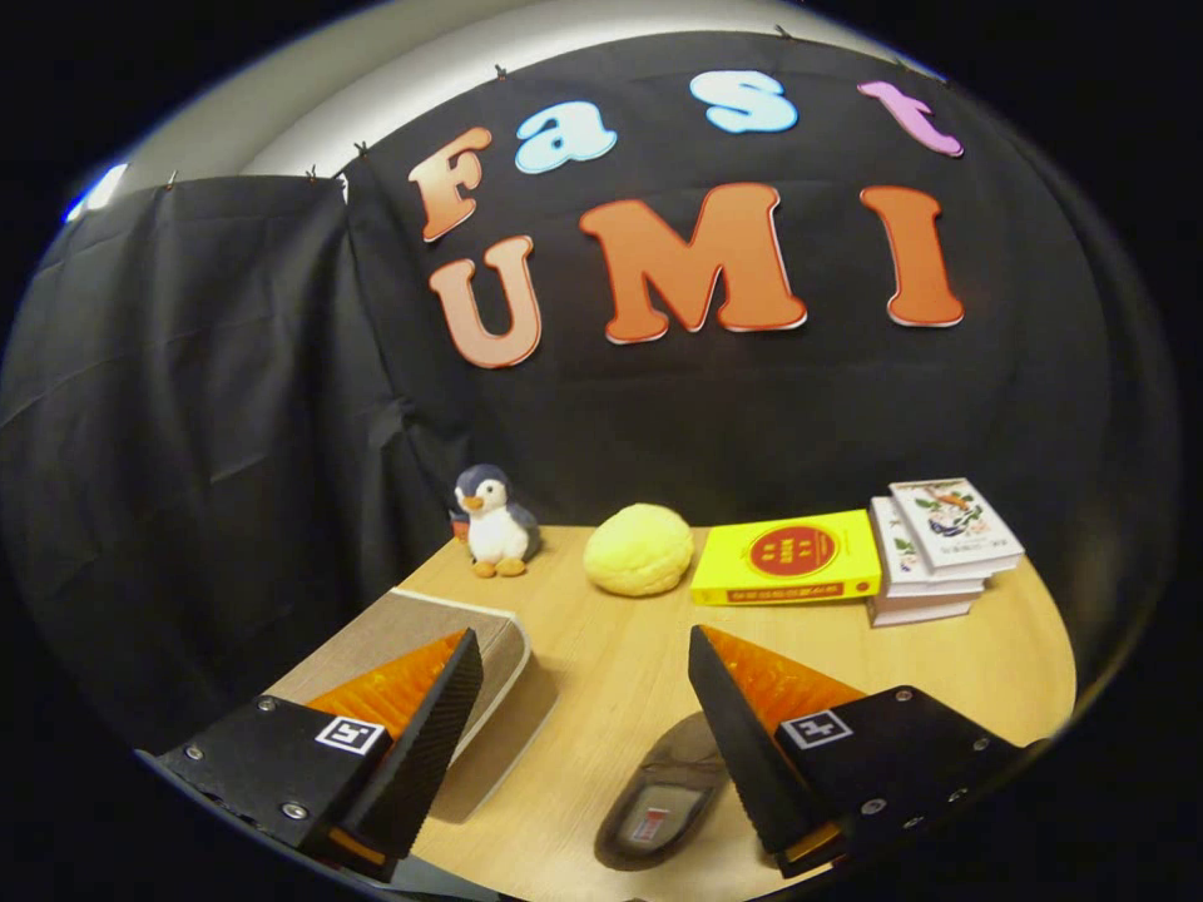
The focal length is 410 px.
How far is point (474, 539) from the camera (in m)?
0.746
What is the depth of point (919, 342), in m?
0.527
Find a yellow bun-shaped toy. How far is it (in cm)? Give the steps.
Pixel: (639, 546)
Edges: (585, 549), (693, 549)
Size in the image = 693 - 585 = 108 px
Real size: about 16.5 cm
Depth = focal length * real size / size in the image = 410 * 16.5 / 108 = 62.6 cm
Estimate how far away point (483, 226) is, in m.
0.774
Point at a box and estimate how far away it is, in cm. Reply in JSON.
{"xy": [801, 559], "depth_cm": 52.7}
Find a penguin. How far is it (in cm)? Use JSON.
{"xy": [505, 536], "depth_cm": 73.2}
